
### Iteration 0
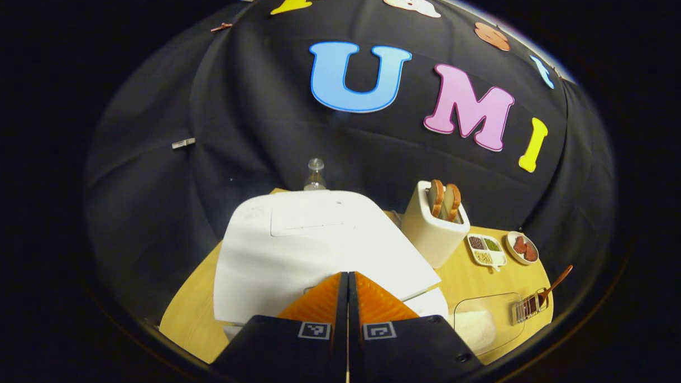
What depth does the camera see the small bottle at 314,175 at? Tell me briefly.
The small bottle at 314,175 sits 0.431 m from the camera.
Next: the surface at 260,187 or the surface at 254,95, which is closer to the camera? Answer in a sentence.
Comparing the surface at 260,187 and the surface at 254,95, the smaller distance from the camera belongs to the surface at 254,95.

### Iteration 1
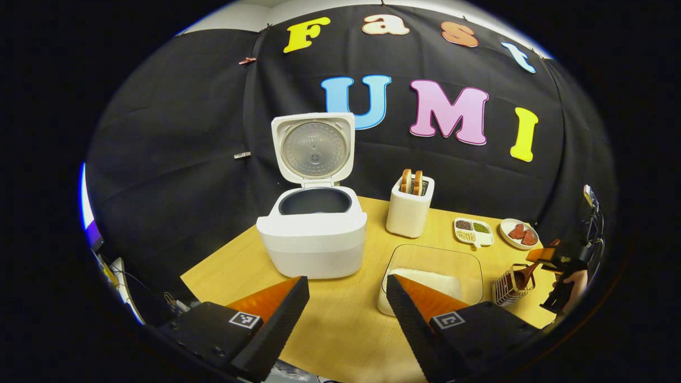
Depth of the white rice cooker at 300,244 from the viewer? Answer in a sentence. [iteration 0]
From the lens, the white rice cooker at 300,244 is about 0.191 m away.
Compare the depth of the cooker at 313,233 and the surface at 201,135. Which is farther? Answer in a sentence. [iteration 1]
Comparing how far the cooker at 313,233 and the surface at 201,135 are from the camera, the farther is the surface at 201,135.
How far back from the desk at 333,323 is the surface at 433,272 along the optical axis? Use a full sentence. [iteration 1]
The depth of the surface at 433,272 minus the depth of the desk at 333,323 comes out to 0.088 m.
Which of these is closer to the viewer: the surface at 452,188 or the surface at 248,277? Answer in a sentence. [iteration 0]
When the surface at 452,188 and the surface at 248,277 are compared by distance to the camera, the closer is the surface at 248,277.
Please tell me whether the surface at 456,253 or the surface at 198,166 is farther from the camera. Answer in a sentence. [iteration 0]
From the camera's viewpoint, the farther of the surface at 456,253 and the surface at 198,166 is the surface at 198,166.
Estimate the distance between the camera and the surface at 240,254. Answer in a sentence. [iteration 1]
The surface at 240,254 has a depth from the camera of 0.459 m.
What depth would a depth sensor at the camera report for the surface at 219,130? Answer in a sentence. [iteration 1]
The surface at 219,130 lies at roughly 0.742 m from the camera.
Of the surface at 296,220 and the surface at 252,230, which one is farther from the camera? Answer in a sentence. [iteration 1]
Between the surface at 252,230 and the surface at 296,220, the object deeper in the scene is the surface at 252,230.
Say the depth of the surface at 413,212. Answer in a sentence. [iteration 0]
Relative to the camera, the surface at 413,212 sits at a depth of 0.405 m.
